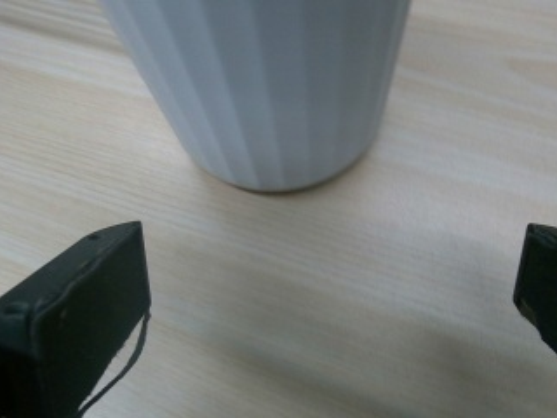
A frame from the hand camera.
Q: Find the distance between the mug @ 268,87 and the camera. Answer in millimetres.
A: 92
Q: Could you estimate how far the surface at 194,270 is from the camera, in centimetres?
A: 13.3
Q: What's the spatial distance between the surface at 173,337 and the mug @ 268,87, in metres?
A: 0.084
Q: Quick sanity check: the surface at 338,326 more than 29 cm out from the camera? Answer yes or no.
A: No
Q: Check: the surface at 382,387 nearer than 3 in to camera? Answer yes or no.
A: No
